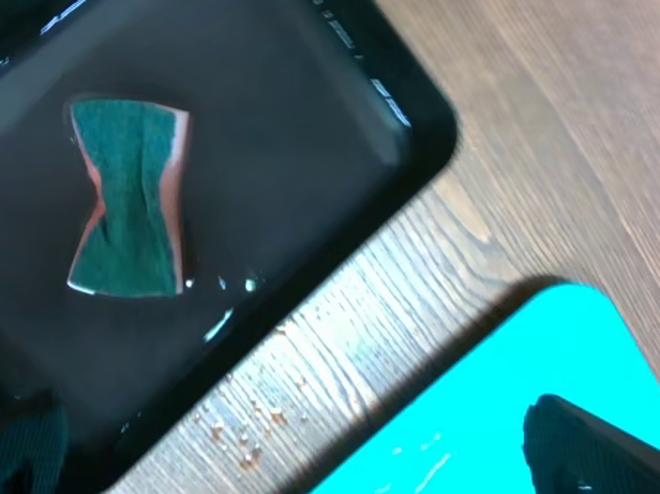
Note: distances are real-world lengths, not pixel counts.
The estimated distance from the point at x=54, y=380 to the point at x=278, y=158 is 6.5in.
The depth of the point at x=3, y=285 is 8.7in.
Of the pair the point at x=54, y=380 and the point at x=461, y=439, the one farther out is the point at x=461, y=439.
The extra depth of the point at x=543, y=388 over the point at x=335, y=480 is 1.7in.
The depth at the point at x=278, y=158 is 10.2in.
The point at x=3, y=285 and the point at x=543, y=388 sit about 13.1in from each other.
